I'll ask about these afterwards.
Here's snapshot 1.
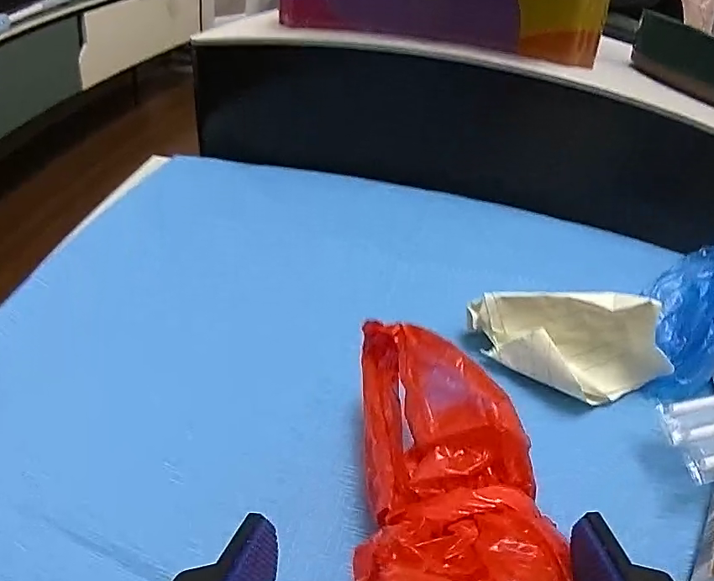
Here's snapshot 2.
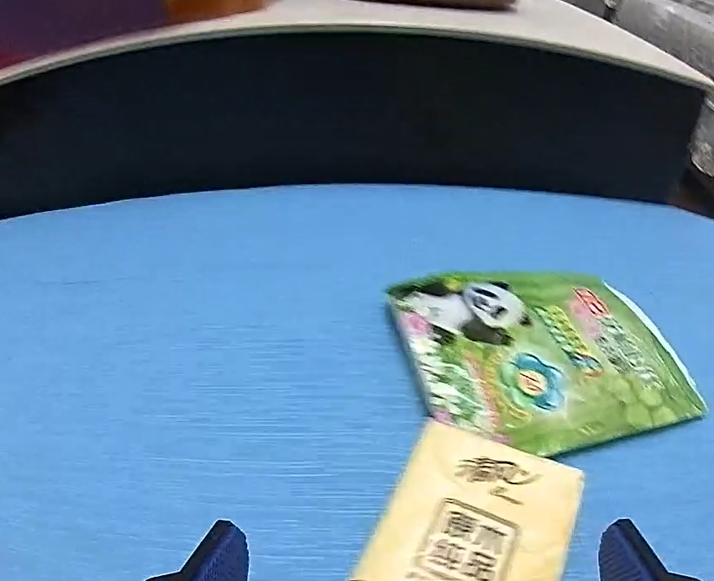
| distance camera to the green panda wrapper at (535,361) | 19.0 cm |
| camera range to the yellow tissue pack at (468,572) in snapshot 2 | 11.2 cm |
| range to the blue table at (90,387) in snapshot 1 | 21.6 cm |
